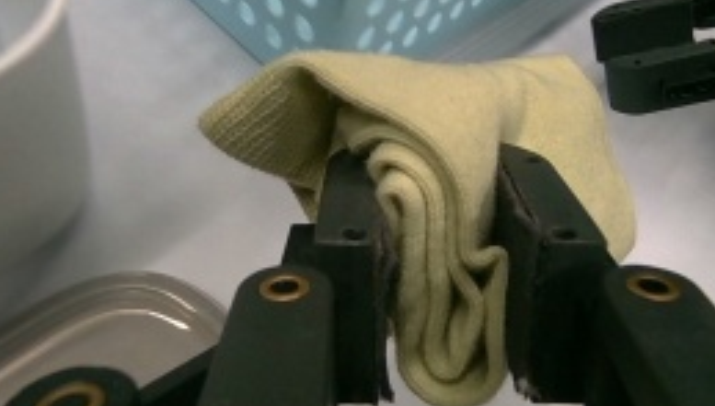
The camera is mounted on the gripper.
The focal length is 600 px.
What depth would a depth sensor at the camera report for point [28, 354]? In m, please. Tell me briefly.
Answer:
Roughly 0.164 metres.
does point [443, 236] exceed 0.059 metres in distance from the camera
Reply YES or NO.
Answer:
YES
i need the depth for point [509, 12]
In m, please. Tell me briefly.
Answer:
Approximately 0.287 metres.
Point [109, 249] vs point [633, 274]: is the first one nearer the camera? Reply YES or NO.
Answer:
NO
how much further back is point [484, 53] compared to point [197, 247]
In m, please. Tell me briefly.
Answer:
Roughly 0.075 metres farther from the camera.
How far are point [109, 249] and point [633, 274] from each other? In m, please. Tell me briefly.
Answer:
Roughly 0.158 metres in a straight line.
